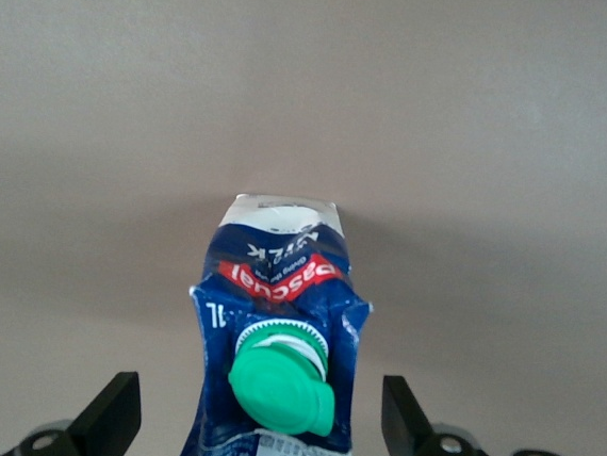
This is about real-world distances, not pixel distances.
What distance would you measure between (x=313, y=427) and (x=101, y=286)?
0.865ft

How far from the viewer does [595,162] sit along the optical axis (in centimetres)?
31.4

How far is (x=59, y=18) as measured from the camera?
282 mm

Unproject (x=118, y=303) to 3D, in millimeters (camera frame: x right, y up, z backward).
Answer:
(-152, -62, -334)

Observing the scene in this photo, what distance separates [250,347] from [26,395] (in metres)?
0.341

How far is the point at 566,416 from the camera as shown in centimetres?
36.9

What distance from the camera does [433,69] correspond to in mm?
296

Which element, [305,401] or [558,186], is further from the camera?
[558,186]

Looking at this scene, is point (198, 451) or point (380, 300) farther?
point (380, 300)

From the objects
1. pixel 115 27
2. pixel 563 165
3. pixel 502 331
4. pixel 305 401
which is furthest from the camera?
pixel 502 331

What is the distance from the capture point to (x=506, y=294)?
0.339 meters

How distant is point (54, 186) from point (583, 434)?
49.9 cm

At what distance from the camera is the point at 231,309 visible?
0.443ft

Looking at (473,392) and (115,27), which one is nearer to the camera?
(115,27)

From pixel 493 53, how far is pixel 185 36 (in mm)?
217

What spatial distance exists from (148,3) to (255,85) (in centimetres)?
9.0

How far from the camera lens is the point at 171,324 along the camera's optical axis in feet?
1.113

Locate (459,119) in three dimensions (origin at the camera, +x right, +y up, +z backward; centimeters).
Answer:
(11.4, 7.9, -30.5)

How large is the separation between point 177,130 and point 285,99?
8.3 cm

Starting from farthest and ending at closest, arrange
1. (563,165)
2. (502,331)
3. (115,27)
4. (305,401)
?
1. (502,331)
2. (563,165)
3. (115,27)
4. (305,401)

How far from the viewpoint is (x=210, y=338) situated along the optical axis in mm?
136

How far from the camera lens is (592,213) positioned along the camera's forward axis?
1.063 ft

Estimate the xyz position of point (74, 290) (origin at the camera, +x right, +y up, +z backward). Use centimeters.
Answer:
(-18.8, -5.1, -33.0)
